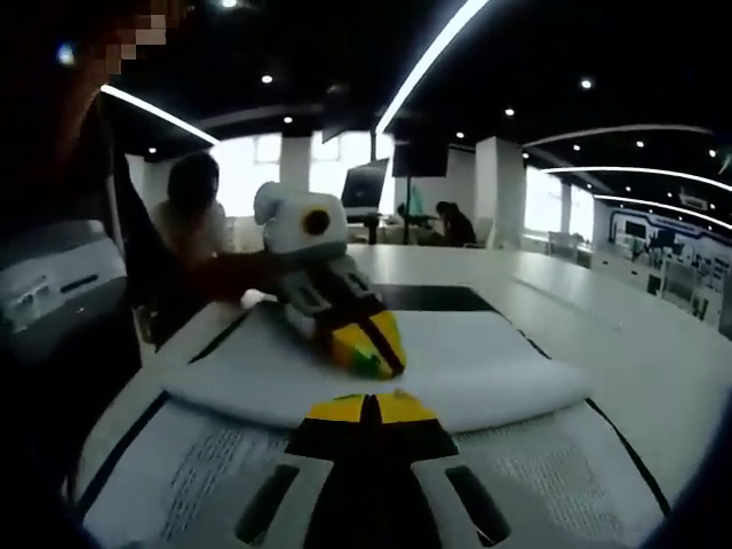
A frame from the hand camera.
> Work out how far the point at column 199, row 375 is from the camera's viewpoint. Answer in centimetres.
13.9 centimeters.
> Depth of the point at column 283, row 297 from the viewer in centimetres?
21.2 centimeters.
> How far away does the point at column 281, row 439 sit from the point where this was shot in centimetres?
10.4 centimeters.
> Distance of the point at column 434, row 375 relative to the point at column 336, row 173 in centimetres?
467.2 centimeters.
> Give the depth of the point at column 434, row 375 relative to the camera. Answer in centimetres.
16.7 centimeters.
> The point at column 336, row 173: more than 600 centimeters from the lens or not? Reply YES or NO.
NO.
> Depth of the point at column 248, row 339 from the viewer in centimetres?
20.3 centimeters.
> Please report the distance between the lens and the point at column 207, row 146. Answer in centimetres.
369.9 centimeters.
